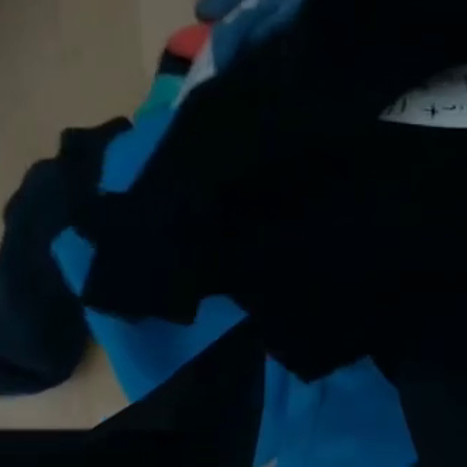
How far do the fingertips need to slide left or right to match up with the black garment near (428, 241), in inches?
0.9 inches to the right
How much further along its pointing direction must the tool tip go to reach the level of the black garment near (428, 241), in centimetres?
~0.7 centimetres
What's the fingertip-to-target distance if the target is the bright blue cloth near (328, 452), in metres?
~0.037 metres
